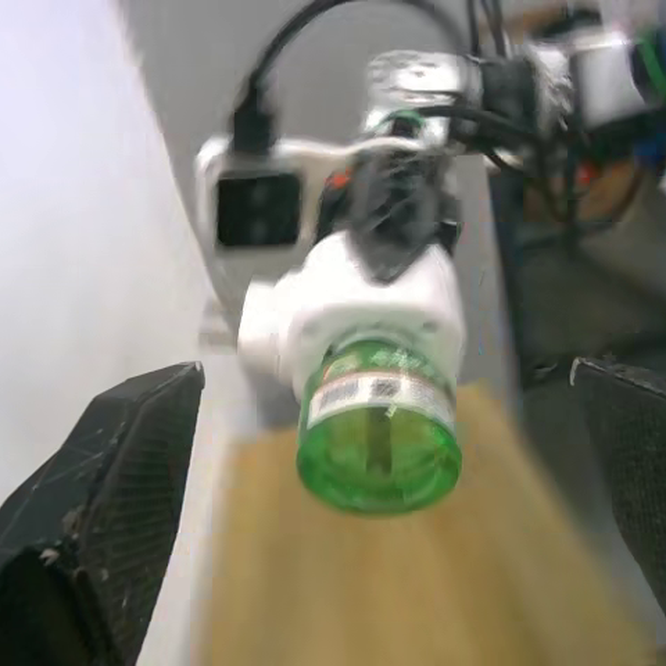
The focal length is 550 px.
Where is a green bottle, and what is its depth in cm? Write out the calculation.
Pixel: (393, 396)
Edges: (379, 337), (379, 514)
Size in the image = 514 - 337 = 177 px
Actual size ≈ 4.6 cm
Distance from the camera = focal length · actual size / size in the image = 550 · 4.6 / 177 = 14.3 cm
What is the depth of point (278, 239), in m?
0.25
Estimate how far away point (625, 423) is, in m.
0.09
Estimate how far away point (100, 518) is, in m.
0.06
